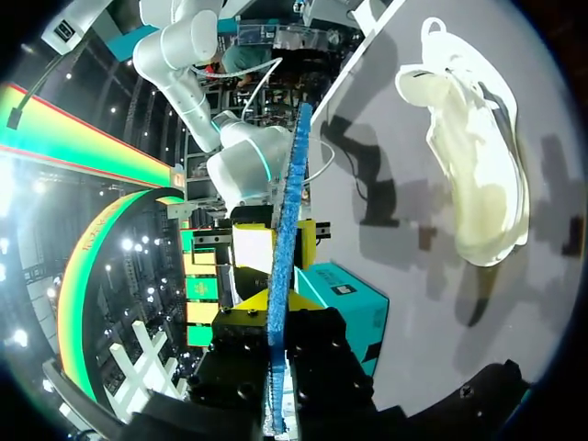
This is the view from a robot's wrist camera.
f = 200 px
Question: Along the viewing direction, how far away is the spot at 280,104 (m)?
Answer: 2.507 metres.

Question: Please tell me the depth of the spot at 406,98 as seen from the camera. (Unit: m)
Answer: 0.110 metres.

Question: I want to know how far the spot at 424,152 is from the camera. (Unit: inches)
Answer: 10.0 inches.

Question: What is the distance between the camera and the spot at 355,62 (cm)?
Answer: 38.6 centimetres.

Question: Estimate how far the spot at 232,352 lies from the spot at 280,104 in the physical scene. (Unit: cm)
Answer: 301.1 centimetres.

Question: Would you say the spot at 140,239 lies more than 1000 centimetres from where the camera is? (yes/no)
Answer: No.

